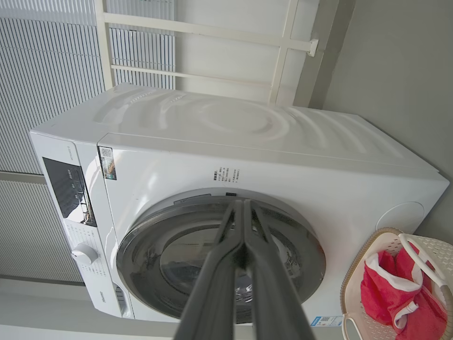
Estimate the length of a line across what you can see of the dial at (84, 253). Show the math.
True size ≈ 5.8 cm
Opposite edges: (76, 246), (93, 262)
Size in the image = √((93 − 76)² + (262 − 246)²) = 23 px
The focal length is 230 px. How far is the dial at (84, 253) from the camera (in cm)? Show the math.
Depth = focal length × true size / size in the image = 230 × 5.8 / 23 = 58.0 cm
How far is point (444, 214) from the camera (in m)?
0.505
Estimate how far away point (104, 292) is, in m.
0.679
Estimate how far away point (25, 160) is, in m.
1.540
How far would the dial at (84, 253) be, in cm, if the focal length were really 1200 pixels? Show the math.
Depth = focal length × true size / size in the image = 1200 × 5.8 / 23 = 302.6 cm
